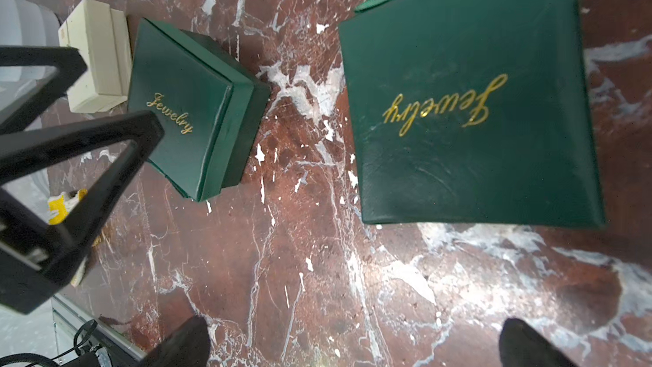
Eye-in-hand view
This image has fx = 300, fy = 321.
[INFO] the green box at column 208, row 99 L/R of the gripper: left
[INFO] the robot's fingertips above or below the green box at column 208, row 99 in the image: below
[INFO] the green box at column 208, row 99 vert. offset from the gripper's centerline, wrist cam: 3.7 centimetres up
